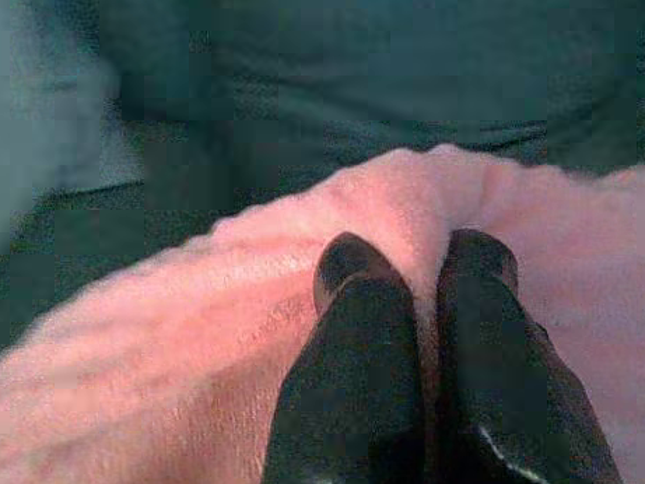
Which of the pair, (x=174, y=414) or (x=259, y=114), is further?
(x=259, y=114)

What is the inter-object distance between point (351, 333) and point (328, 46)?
540 millimetres

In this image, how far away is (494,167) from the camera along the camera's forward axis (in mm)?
125

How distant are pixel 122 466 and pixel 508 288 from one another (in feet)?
0.190

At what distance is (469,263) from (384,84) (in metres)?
0.519

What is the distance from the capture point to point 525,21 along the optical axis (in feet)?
1.820

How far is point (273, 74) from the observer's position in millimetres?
592

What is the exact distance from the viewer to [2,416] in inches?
4.80

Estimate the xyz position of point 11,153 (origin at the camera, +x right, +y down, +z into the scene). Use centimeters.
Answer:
(-24.2, -7.0, 45.8)

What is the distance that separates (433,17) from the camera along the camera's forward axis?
1.792 feet

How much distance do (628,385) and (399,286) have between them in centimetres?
4.7

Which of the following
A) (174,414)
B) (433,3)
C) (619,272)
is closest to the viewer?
(174,414)

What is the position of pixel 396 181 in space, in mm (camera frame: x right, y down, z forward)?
(15, -12, 111)

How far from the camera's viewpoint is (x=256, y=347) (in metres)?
0.100

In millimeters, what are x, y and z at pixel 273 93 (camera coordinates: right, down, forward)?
(-51, -157, 599)

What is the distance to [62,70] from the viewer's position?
57.6 cm

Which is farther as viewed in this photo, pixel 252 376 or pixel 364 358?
pixel 252 376

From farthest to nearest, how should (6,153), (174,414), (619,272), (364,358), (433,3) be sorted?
(433,3) → (6,153) → (619,272) → (174,414) → (364,358)

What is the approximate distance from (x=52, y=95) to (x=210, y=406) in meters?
0.540

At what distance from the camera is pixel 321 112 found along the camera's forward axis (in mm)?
590

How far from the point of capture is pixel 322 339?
0.067 meters
